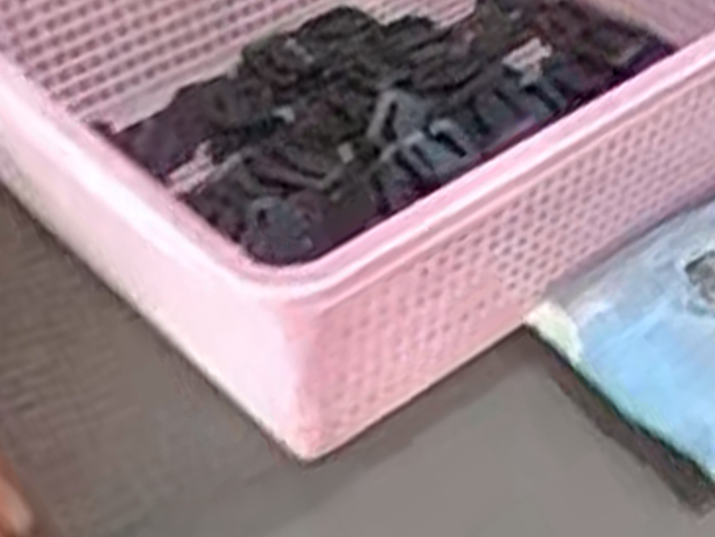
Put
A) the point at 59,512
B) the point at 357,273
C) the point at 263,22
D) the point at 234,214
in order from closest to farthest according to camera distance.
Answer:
the point at 357,273 < the point at 59,512 < the point at 234,214 < the point at 263,22

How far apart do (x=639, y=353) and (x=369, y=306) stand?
13.3 centimetres

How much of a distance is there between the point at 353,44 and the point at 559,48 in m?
0.110

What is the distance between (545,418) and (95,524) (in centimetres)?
17.6

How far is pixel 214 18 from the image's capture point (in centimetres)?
81.9

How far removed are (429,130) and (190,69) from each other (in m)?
0.138

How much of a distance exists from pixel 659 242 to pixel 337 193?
0.156 metres

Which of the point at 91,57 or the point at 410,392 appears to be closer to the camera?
the point at 410,392

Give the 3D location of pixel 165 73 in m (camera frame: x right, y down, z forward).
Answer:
(-0.099, -0.101, 0.808)

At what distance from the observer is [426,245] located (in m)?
0.546

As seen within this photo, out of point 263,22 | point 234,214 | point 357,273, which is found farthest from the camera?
point 263,22

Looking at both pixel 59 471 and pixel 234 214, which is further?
pixel 234 214

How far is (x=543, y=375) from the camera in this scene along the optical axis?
0.635 metres

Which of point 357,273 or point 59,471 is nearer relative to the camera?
point 357,273

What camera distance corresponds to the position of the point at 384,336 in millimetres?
571

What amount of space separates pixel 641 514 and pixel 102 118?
1.145 feet

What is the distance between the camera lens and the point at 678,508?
1.911 ft

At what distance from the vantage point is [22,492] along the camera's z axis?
604 mm

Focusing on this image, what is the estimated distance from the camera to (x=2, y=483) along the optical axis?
606 millimetres

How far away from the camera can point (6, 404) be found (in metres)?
0.642

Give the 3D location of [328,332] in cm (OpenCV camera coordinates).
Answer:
(-1.0, 2.1, 53.5)

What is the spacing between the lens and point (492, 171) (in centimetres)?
55.1

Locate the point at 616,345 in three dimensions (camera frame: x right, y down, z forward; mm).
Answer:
(104, 31, 621)
